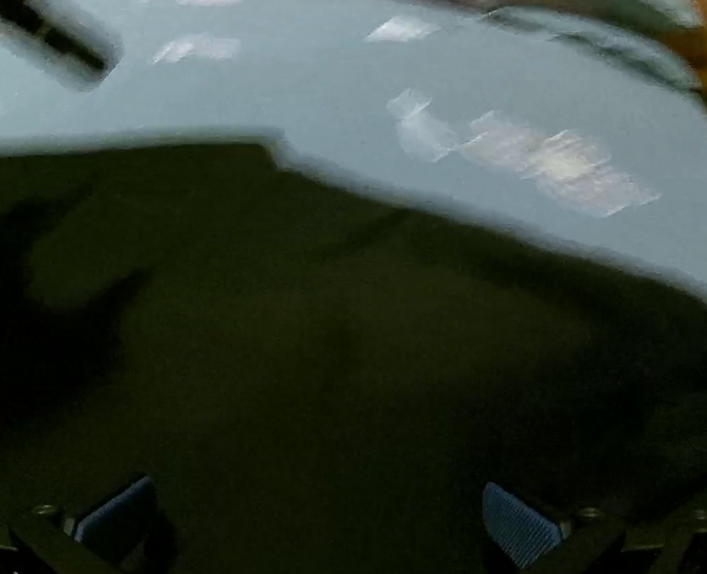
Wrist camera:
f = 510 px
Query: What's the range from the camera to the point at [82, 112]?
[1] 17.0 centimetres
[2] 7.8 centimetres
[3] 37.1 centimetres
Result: 3
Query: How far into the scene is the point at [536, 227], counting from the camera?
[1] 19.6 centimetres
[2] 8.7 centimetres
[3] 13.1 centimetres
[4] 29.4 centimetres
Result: 4
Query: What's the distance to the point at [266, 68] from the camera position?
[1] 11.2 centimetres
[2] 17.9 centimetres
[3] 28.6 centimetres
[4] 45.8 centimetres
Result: 4
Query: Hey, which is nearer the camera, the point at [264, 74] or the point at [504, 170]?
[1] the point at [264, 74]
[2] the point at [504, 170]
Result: 2
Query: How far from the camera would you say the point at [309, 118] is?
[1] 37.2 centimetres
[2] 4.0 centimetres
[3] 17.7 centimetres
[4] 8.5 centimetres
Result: 1
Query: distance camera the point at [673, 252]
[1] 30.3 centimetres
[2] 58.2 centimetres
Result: 1
